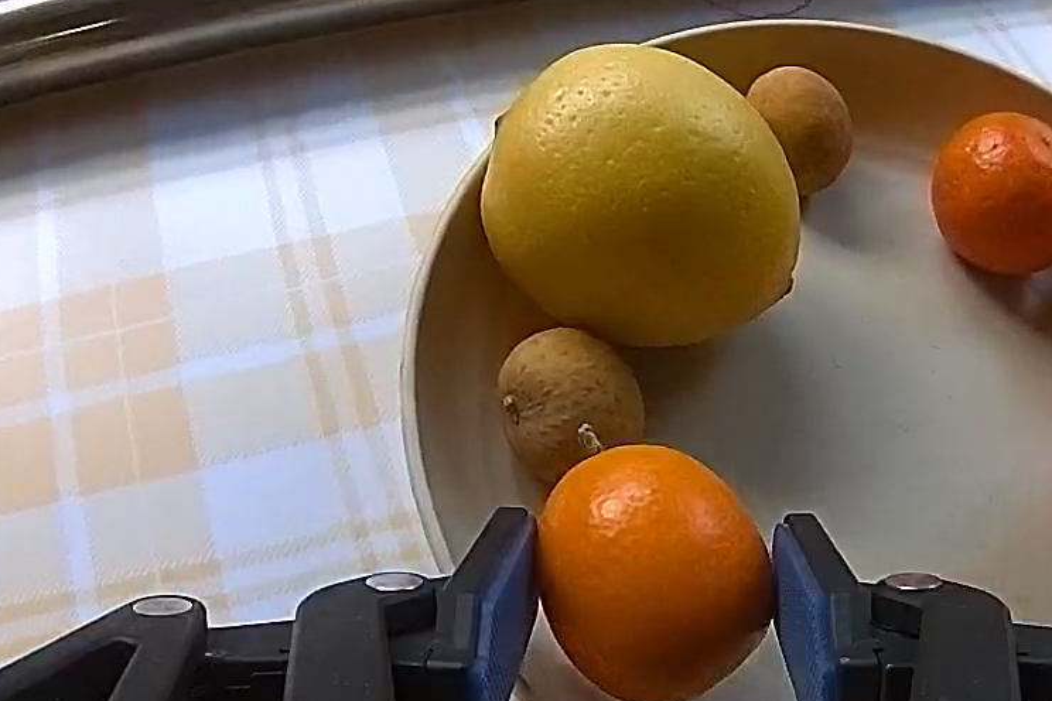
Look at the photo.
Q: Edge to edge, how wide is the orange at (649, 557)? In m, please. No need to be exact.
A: 0.03 m.
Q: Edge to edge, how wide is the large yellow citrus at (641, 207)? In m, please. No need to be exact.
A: 0.06 m.
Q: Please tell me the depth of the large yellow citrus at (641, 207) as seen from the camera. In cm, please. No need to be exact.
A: 18 cm.
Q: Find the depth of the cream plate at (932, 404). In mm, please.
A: 221 mm.
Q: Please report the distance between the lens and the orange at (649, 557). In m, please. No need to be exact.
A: 0.13 m.
